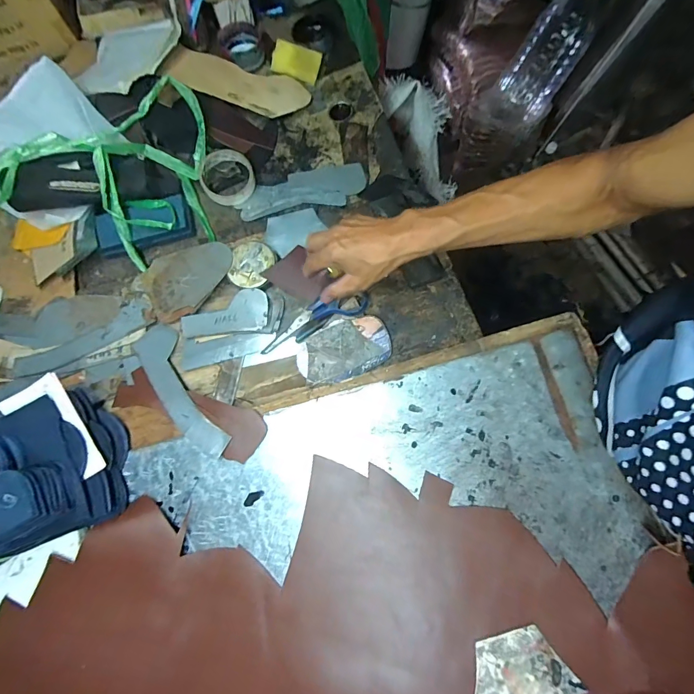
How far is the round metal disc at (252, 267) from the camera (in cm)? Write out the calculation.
Endpoints: (232, 261), (276, 261)
Physical size ≈ 6.7 cm
Apparent size = 276 - 232 = 44 px
Focal length ≈ 370 px
Distance = focal length * physical size / apparent size = 370 * 6.7 / 44 = 56.3 cm
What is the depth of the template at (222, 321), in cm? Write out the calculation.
Endpoints: (181, 319), (269, 310)
Physical size ≈ 13.0 cm
Apparent size = sqrt((269 - 181)^2 + (319 - 310)^2) = 88 px
Distance = focal length * physical size / apparent size = 370 * 13.0 / 88 = 54.7 cm
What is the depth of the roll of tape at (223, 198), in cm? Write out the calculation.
Endpoints: (227, 149), (227, 207)
Physical size ≈ 9.5 cm
Apparent size = 207 - 149 = 58 px
Distance = focal length * physical size / apparent size = 370 * 9.5 / 58 = 60.6 cm
